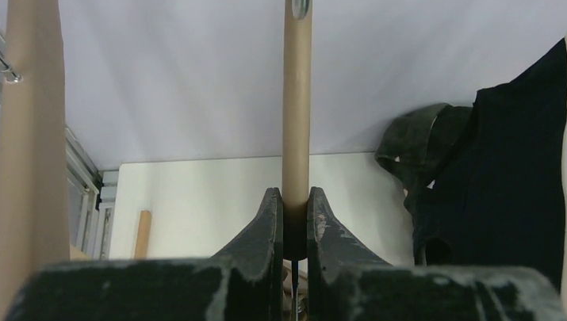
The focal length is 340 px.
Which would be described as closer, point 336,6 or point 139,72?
point 336,6

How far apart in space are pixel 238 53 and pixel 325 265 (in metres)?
0.410

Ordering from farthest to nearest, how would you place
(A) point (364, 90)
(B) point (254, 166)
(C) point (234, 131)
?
(B) point (254, 166)
(C) point (234, 131)
(A) point (364, 90)

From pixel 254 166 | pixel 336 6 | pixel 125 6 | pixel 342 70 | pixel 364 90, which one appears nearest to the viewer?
pixel 125 6

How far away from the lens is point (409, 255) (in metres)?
0.606

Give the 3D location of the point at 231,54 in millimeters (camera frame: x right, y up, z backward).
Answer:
(-66, 137, -439)

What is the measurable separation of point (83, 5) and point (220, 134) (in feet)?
0.905

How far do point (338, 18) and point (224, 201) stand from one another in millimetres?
361

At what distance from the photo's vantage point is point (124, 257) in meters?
0.548

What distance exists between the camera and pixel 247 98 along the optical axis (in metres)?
0.519

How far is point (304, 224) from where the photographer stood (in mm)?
99

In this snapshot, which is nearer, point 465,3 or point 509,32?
point 465,3

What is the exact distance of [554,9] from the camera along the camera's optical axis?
1.447 ft

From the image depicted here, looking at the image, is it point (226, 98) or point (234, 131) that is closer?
point (226, 98)

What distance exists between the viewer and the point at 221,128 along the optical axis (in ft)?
1.883

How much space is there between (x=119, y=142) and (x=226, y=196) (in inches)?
7.76

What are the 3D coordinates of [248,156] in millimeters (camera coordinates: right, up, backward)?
(-66, 8, -661)

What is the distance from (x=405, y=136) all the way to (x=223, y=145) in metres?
0.319

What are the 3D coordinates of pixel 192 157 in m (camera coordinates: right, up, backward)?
(-0.166, 0.006, -0.635)

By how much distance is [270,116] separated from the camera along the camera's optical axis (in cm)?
56.3

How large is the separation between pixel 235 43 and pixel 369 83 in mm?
219

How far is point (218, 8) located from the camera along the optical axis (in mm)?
381

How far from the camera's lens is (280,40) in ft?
1.411
